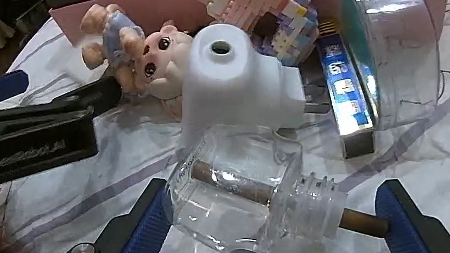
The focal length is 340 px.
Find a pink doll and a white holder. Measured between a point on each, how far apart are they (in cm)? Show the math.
Pink doll: pixel (160, 56), depth ≈ 16.8 cm
White holder: pixel (232, 85), depth ≈ 12.6 cm
Offset across the image ≈ 4.7 cm
Depth offset = 16.8 - 12.6 = 4.2 cm
Distance = sqrt(offset across the image^2 + depth offset^2) = sqrt(4.7^2 + 4.2^2) = 6.3 cm
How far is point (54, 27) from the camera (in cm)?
28.6
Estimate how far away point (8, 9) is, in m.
1.36
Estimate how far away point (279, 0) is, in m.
0.15
